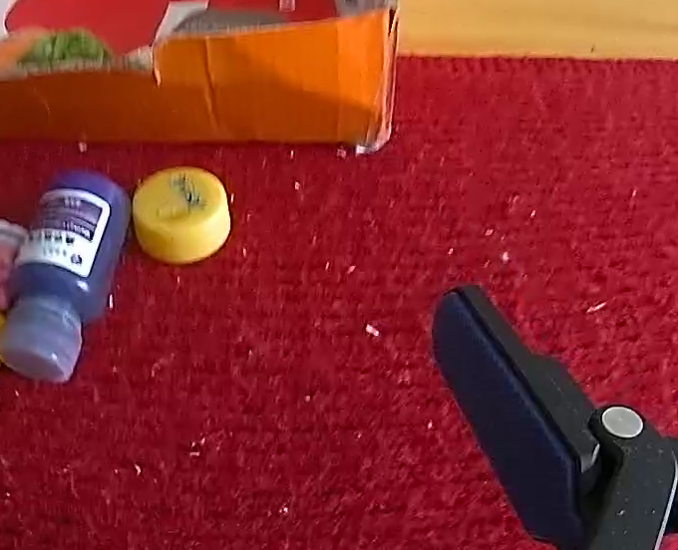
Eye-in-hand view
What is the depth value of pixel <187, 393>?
Around 0.154 m.

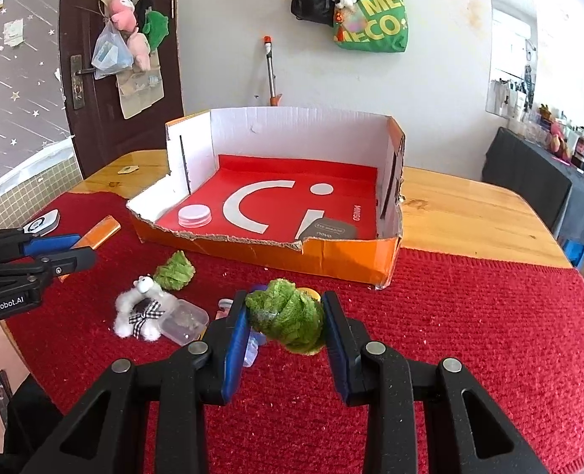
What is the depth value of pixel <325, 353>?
Around 0.169 m.

